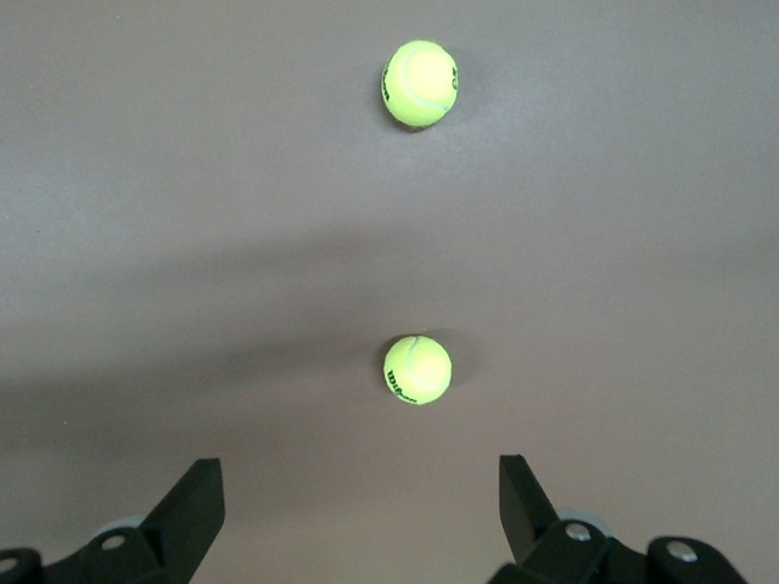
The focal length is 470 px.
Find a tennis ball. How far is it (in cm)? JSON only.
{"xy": [420, 73], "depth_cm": 38.3}
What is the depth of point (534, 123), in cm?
44.9
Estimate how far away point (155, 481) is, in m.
0.54
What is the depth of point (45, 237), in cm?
46.9
